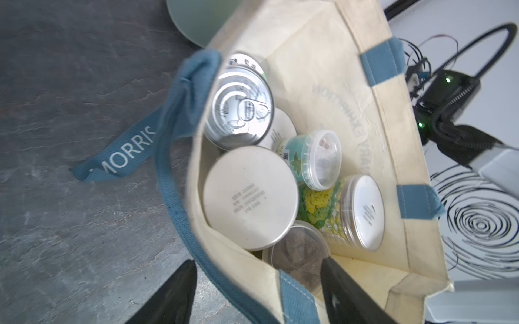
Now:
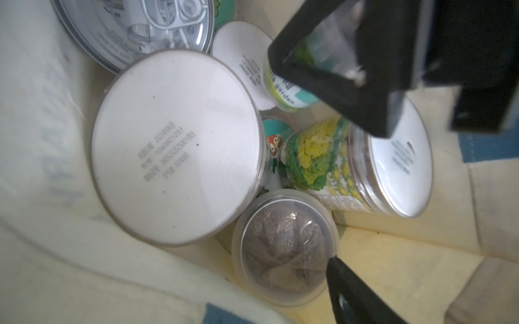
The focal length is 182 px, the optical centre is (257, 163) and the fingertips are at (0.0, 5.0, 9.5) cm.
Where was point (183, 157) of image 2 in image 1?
[257, 203]
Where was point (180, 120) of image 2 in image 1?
[257, 183]
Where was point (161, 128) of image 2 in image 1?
[247, 186]
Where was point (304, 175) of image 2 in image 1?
[309, 217]
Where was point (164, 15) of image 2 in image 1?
[247, 116]
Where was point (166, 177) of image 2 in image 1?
[246, 212]
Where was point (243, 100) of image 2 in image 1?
[291, 179]
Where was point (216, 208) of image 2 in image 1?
[273, 232]
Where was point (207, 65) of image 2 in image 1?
[274, 157]
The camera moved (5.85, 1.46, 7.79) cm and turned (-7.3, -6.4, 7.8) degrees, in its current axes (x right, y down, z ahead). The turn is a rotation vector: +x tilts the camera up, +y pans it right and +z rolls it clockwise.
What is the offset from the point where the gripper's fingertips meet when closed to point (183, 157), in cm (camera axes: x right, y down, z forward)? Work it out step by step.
Match in image 1: (257, 203)
Lens distortion: small
With the camera's turn undone = (257, 203) rotated by (7.3, 6.4, -7.8) degrees = (281, 178)
Shift in x = 281 - 183 = 98 px
Pixels from centre = 281 - 257 = 24 px
Depth = (focal length * move right - pixels from centre * move ahead) / shift = (182 * 5.85 - 24 * 7.79) / 98 = (1064.7 - 186.96) / 98 = 877.74 / 98 = 9.0 cm
Right of the camera = (x - centre x) * depth / focal length = (183 - 257) * 9.0 / 182 = -3.7 cm
Down from the camera = (y - centre y) * depth / focal length = (157 - 163) * 9.0 / 182 = -0.3 cm
From the fingertips = (right, down, depth) - fingertips = (-3.7, -0.3, 9.0) - (0.0, 5.0, 9.5) = (-3.7, -5.3, -0.5) cm
Between the fingers? no
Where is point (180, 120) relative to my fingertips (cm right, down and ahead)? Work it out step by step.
Match in image 1: (257, 183)
Lens distortion: small
With the camera's turn undone = (257, 183) rotated by (7.3, 6.4, -7.8) degrees = (278, 158)
Shift in x = 278 - 180 = 98 px
Pixels from centre = 278 - 257 = 21 px
Depth = (focal length * move right - pixels from centre * move ahead) / shift = (182 * 5.85 - 21 * 7.79) / 98 = (1064.7 - 163.59) / 98 = 901.11 / 98 = 9.2 cm
Right of the camera: about -3.9 cm
Down from the camera: about -2.0 cm
From the fingertips = (right, down, depth) - fingertips = (-3.9, -2.0, 9.2) - (0.0, 5.0, 9.5) = (-3.9, -7.0, -0.3) cm
Between the fingers? no
